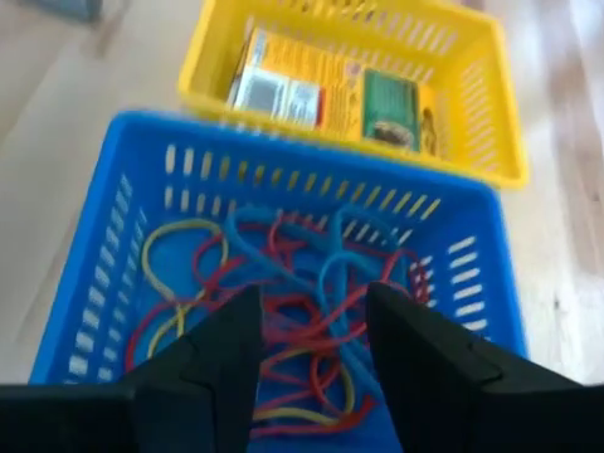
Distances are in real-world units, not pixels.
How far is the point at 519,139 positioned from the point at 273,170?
0.116m

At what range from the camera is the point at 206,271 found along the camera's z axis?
17.9 cm

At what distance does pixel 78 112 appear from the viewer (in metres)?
0.199

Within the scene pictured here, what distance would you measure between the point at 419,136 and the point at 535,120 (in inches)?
5.15

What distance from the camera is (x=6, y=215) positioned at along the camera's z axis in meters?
0.168

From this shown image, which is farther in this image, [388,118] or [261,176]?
[388,118]

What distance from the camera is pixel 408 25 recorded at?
231 mm

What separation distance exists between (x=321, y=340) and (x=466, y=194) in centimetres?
8.6

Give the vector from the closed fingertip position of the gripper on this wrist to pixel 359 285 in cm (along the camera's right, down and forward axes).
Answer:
(2.2, 0.8, 8.5)

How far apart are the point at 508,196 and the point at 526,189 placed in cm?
1.7

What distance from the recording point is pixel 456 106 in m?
0.237

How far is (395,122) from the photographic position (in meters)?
0.219

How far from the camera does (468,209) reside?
17.7 cm

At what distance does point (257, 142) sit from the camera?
14.8 centimetres

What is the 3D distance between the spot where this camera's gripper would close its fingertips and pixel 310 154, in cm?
6.4

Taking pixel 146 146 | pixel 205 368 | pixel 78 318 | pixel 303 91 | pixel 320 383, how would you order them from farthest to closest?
pixel 303 91
pixel 320 383
pixel 146 146
pixel 78 318
pixel 205 368

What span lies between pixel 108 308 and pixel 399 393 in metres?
0.103

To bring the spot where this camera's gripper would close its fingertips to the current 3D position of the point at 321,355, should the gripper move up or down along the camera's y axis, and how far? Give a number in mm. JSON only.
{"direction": "down", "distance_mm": 34}

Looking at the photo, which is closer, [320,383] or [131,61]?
[320,383]

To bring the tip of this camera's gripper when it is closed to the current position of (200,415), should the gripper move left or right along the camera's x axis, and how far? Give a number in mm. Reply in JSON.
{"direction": "left", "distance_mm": 17}

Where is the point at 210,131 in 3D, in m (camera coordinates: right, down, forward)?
(-0.033, -0.034, 0.144)

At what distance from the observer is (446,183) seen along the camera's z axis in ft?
0.551

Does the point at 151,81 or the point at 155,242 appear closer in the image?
the point at 155,242

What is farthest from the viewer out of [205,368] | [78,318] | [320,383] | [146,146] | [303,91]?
[303,91]

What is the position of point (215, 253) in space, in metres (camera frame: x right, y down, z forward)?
(-0.039, 0.012, 0.183)

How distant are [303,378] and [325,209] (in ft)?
0.238

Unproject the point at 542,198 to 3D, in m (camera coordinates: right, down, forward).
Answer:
(0.153, -0.018, 0.265)
